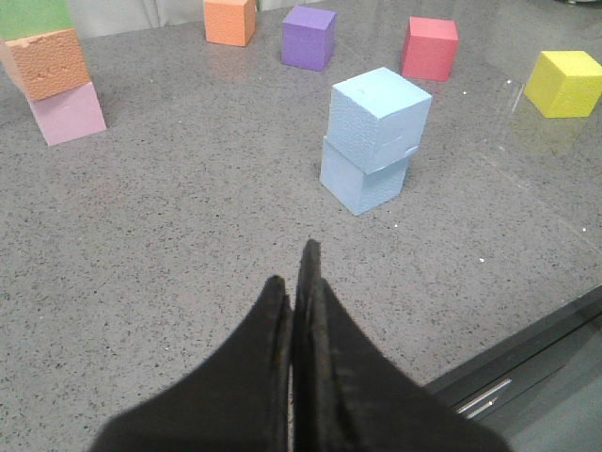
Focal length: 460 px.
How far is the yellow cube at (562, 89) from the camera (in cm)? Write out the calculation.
Real size ≈ 8.1 cm
Edges: (562, 51), (562, 117)
Apparent size = 117 - 51 = 66 px
Distance from the camera = focal length * real size / apparent size = 460 * 8.1 / 66 = 56.5 cm
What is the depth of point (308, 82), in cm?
62.0
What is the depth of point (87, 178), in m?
0.465
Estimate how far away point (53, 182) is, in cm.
46.0
